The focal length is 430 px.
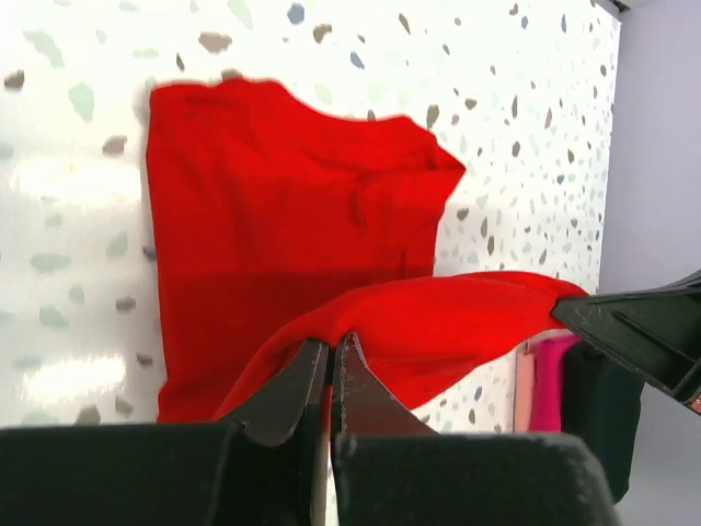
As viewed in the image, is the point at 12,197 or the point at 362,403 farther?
the point at 12,197

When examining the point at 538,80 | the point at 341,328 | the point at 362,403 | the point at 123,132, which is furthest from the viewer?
the point at 538,80

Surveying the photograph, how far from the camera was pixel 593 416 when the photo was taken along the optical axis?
48.4 centimetres

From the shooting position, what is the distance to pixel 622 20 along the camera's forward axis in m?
0.65

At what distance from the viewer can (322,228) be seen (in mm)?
317

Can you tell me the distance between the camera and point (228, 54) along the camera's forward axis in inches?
10.38

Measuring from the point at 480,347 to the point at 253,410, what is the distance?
0.513ft

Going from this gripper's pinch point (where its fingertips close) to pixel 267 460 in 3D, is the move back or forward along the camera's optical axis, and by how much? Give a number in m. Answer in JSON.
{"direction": "back", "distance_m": 0.104}

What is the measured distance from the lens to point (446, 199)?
396 millimetres

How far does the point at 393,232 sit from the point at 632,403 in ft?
1.48

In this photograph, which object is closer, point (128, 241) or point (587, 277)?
point (128, 241)

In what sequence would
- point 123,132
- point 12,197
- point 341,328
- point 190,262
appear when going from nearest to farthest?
point 341,328
point 12,197
point 123,132
point 190,262

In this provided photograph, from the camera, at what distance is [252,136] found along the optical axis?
0.28 metres

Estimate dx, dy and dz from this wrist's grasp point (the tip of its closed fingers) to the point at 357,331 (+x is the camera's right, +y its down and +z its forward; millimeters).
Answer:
(8, -1, 5)

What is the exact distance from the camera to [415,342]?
0.18m

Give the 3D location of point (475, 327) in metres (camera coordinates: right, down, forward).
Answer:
(0.057, 0.029, 0.207)

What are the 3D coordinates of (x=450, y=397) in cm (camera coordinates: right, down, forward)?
(9.6, 13.5, 44.1)

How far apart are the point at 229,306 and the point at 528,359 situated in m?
0.38

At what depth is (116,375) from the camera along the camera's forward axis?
0.24 meters

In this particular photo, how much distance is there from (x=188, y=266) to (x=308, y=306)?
0.09 metres

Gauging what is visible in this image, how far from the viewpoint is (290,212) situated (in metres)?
0.30

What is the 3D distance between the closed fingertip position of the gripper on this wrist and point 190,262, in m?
0.14

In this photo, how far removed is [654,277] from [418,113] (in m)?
0.49

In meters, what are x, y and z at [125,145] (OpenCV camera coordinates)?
(-0.128, -0.067, 0.233)

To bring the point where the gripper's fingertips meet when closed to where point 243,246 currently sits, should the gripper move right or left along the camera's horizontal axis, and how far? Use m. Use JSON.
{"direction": "left", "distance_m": 0.066}

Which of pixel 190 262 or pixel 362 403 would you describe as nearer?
pixel 362 403

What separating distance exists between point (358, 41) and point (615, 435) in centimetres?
54.5
